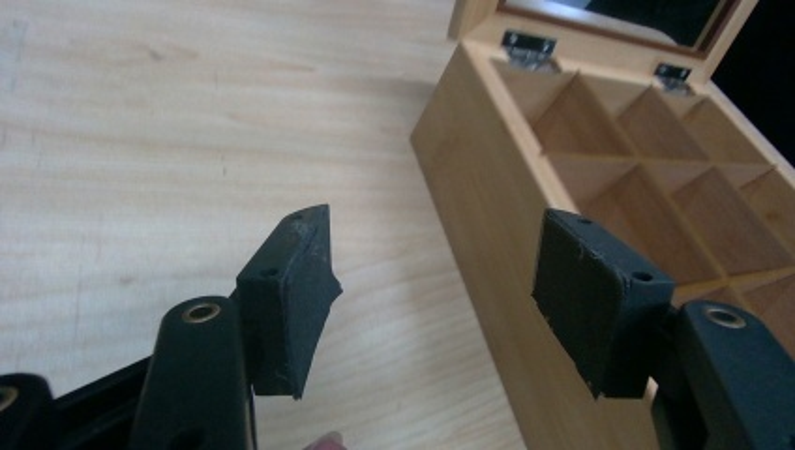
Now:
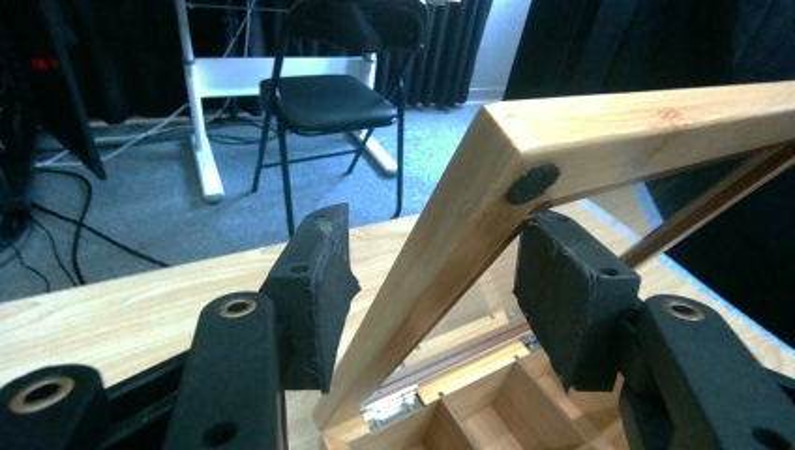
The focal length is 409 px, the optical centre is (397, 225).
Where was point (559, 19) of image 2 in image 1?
out of view
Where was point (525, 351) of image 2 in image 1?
[660, 85]
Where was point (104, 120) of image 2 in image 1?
out of view
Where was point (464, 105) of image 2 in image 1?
out of view
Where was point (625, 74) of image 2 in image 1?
out of view
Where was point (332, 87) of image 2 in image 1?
out of view
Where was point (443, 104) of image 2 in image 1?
out of view
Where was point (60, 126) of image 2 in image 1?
out of view
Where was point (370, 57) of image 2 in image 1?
out of view
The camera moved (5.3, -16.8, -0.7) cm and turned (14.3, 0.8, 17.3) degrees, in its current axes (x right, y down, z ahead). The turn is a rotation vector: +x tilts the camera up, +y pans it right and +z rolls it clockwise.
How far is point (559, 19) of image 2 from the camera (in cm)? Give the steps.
In image 1: out of view, so can't triangulate
Estimated depth ≈ 128.6 cm
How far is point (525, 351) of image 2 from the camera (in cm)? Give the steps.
In image 1: (660, 85)
Lens distortion: small
With the camera's turn undone = (660, 85) rotated by (-14.3, -0.8, -17.3) degrees = (599, 127)
Parallax in y = 127 - 351 = -224 px
Pixels from centre = 127 - 225 = -98 px
Depth = (focal length · move down - pixels from centre · move ahead) / parallax = (409 · (-16.8) - (-98) · (-0.7)) / (-224) = (-6871.2 - 68.6) / (-224) = -6939.8 / (-224) = 31.0 cm
